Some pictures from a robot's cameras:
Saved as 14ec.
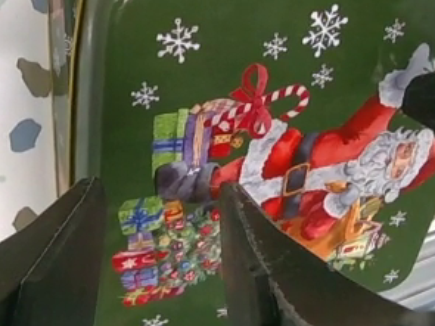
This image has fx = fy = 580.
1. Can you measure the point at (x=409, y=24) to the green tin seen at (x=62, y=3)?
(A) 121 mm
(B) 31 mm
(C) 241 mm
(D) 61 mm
(A)
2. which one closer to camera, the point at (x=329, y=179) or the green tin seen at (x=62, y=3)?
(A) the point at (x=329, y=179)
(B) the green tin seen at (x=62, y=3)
(B)
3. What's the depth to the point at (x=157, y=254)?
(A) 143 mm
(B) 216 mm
(B)
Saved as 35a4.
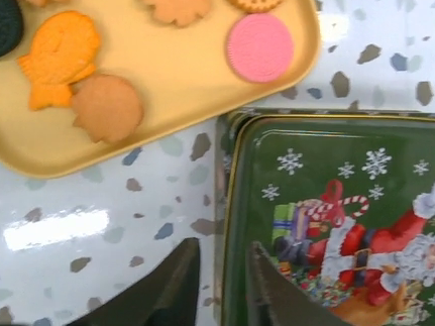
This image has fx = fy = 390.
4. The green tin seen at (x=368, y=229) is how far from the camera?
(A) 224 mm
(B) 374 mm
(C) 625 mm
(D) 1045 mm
(A)
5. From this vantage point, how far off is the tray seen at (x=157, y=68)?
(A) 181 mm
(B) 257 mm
(B)
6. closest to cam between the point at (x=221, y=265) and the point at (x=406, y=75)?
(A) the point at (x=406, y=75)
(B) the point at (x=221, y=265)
(B)
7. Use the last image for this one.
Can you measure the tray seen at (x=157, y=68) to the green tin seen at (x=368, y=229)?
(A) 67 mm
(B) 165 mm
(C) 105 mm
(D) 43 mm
(B)
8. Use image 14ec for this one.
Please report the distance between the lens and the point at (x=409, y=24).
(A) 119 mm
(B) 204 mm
(B)
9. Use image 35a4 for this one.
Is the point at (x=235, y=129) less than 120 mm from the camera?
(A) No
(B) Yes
(A)
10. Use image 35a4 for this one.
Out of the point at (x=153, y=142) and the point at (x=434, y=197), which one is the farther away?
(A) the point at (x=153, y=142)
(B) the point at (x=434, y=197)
(A)
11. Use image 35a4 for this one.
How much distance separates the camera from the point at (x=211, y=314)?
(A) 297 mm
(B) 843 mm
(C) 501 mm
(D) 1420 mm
(A)
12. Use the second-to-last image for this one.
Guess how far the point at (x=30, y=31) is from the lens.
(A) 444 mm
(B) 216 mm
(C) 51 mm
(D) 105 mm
(B)
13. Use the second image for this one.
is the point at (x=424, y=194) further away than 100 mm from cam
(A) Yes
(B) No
(A)
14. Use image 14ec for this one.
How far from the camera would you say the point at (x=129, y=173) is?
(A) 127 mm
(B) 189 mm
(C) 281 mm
(B)
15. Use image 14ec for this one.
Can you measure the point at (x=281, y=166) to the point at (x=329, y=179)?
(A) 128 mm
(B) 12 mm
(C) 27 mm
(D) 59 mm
(C)
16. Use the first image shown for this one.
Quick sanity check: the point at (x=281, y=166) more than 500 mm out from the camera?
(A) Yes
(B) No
(B)
